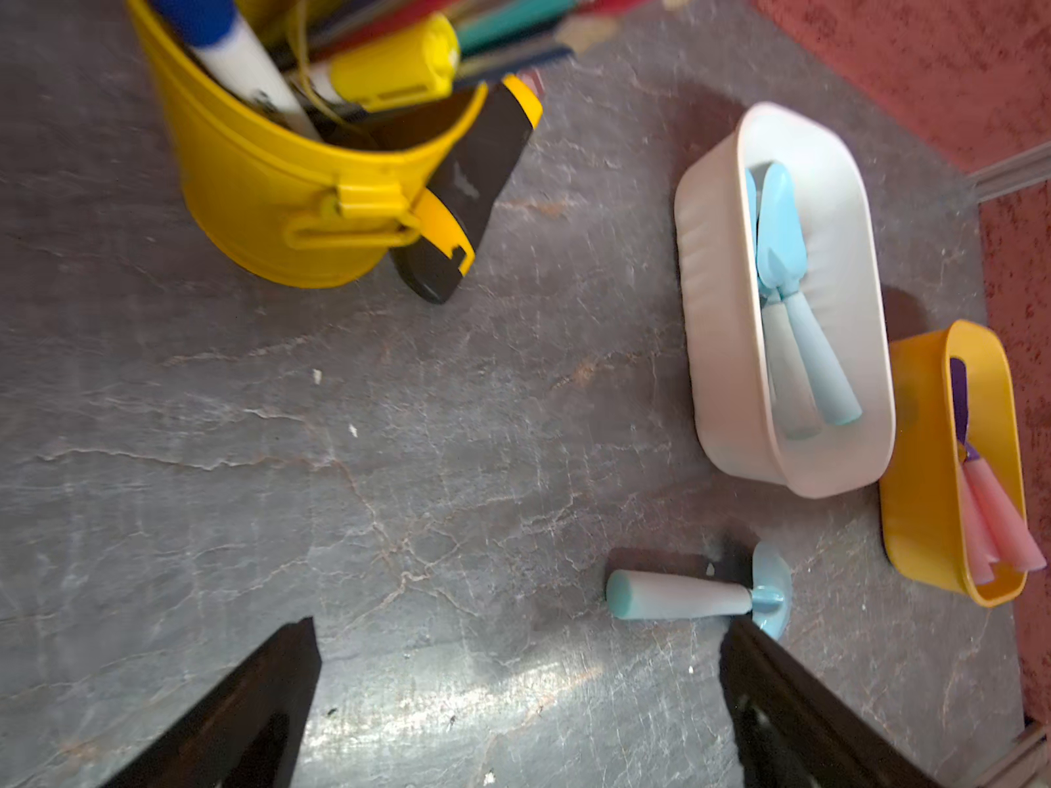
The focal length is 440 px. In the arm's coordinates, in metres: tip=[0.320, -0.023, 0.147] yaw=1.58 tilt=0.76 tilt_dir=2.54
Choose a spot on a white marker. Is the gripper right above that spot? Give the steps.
White marker: pixel (245, 67)
Where the gripper would land: (380, 538)
Error right in the picture ~ -0.059 m
Error up in the picture ~ 0.128 m
Picture right, in the arm's axes = (cos(yaw), sin(yaw)) = (cos(1.58), sin(1.58)) = (-0.009, 1.000)
Picture up, in the arm's axes = (-sin(yaw), cos(yaw)) = (-1.000, -0.009)
Move = error right * picture right + error up * picture up = -0.059 * (-0.009, 1.000) + 0.128 * (-1.000, -0.009) = (-0.127, -0.060) m
Target = tip + move = (0.320, -0.023) + (-0.127, -0.060) = (0.193, -0.083) m
Length of the move = sqrt((-0.127)**2 + (-0.060)**2) = 0.140 m
Lined up (within 0.02 m)? 0.140 >= 0.02, so no
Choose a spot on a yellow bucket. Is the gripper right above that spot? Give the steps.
Yellow bucket: pixel (252, 192)
Where the gripper would land: (380, 538)
Error right in the picture ~ -0.057 m
Error up in the picture ~ 0.111 m
Picture right, in the arm's axes = (cos(yaw), sin(yaw)) = (cos(1.58), sin(1.58)) = (-0.009, 1.000)
Picture up, in the arm's axes = (-sin(yaw), cos(yaw)) = (-1.000, -0.009)
Move = error right * picture right + error up * picture up = -0.057 * (-0.009, 1.000) + 0.111 * (-1.000, -0.009) = (-0.110, -0.058) m
Target = tip + move = (0.320, -0.023) + (-0.110, -0.058) = (0.210, -0.081) m
Length of the move = sqrt((-0.110)**2 + (-0.058)**2) = 0.124 m
Lined up (within 0.02 m)? 0.124 >= 0.02, so no
